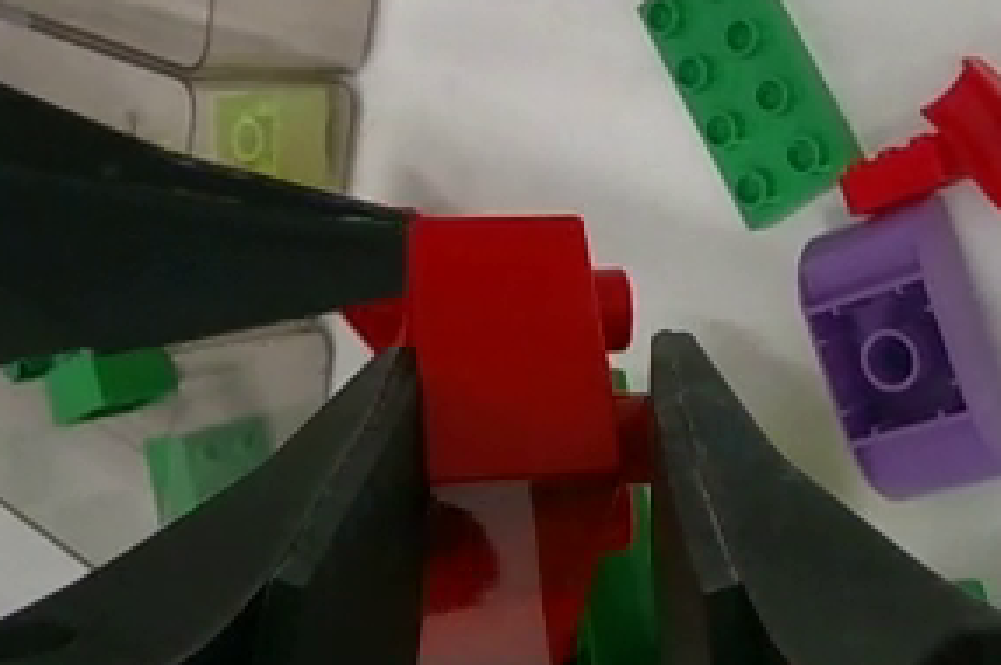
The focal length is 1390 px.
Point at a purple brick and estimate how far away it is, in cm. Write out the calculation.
Pixel: (922, 397)
Endpoints: (864, 221), (952, 483)
Size in pixels = sqrt((952 - 864)**2 + (483 - 221)**2) = 276 px
Physical size ~ 5.8 cm
Distance = focal length * physical size / size in pixels = 1390 * 5.8 / 276 = 29.2 cm
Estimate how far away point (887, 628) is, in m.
0.072
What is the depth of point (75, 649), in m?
0.070
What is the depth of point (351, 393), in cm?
12.5
